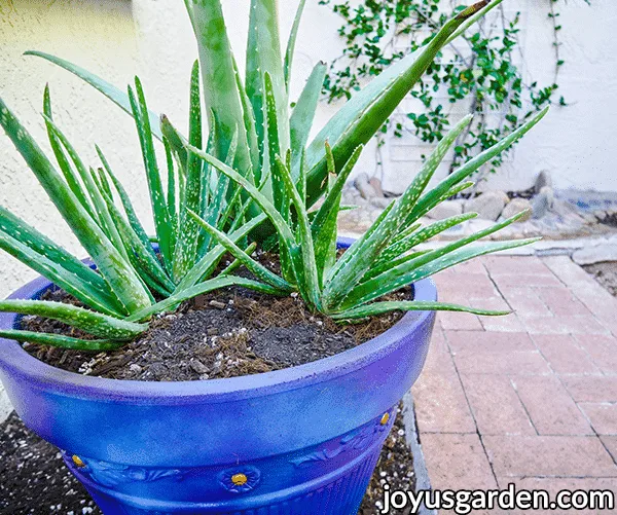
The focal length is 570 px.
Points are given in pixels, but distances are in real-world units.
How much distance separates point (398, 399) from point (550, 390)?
106cm

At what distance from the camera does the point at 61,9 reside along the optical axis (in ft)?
4.63

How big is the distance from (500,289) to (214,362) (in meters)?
1.82

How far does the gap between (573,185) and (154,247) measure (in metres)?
3.28

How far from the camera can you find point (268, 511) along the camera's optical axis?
0.73 m

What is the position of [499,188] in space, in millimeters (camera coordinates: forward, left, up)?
(3719, -1254, 453)

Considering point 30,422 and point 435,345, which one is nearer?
point 30,422

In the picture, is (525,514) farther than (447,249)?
Yes

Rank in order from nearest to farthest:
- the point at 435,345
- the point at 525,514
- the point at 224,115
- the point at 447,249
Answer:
the point at 447,249 → the point at 224,115 → the point at 525,514 → the point at 435,345

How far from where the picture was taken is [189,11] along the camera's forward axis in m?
0.91

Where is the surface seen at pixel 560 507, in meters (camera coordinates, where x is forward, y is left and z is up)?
(1.22, -0.55, -0.54)

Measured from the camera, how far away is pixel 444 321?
6.73ft

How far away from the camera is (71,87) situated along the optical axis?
59.1 inches

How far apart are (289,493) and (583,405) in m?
1.16

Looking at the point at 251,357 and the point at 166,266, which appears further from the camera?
the point at 166,266

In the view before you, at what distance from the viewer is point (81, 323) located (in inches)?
25.9

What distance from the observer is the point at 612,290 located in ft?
7.75

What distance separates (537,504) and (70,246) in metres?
1.32

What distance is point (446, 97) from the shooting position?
145 inches

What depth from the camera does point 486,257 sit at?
8.72 ft

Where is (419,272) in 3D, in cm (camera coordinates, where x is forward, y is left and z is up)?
(78, -15, -2)

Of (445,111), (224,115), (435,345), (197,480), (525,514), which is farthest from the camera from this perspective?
(445,111)

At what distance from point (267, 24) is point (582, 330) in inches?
62.4
